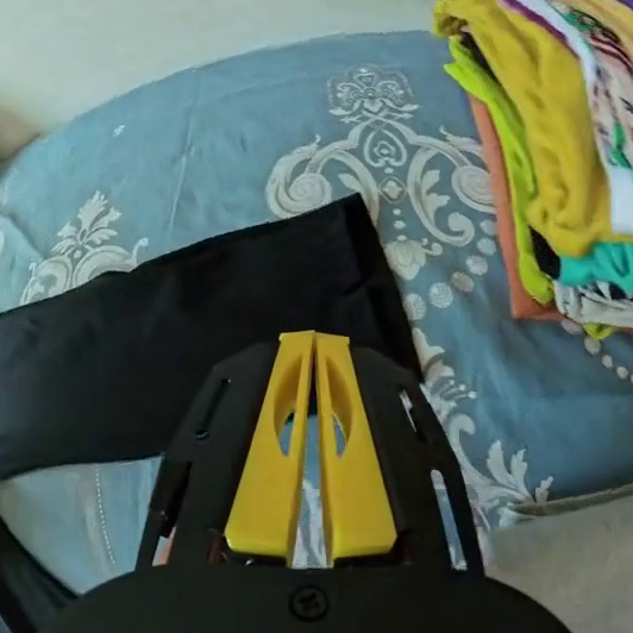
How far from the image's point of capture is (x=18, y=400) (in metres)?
0.24

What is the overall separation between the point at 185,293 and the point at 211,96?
248 millimetres

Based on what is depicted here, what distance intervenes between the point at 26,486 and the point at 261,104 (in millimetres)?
425

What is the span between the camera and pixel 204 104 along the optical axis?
1.056ft

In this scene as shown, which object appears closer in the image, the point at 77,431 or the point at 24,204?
the point at 77,431

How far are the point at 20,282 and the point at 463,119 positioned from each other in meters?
0.49

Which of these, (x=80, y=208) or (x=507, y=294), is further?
(x=80, y=208)

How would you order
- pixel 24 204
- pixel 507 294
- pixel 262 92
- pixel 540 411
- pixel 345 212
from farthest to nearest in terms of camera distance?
pixel 24 204 → pixel 262 92 → pixel 345 212 → pixel 507 294 → pixel 540 411

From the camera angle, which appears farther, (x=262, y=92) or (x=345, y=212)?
(x=262, y=92)

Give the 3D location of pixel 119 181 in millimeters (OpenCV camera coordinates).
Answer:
(-207, -147, 308)

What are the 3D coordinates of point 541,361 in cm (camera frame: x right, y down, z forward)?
(13.3, 2.4, 17.1)

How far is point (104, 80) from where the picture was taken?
0.38m

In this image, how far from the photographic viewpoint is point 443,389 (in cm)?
17.7

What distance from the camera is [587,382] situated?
0.527 feet

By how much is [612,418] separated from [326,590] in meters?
0.21

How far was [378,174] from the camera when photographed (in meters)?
0.24

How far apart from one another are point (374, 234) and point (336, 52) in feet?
0.86

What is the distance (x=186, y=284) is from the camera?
0.772ft

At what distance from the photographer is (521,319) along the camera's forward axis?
0.18 m

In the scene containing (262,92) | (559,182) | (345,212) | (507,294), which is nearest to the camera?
(559,182)

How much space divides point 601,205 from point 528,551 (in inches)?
5.38

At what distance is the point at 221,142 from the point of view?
0.29 meters

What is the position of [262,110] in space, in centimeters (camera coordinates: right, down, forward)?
(-5.2, -20.3, 29.6)
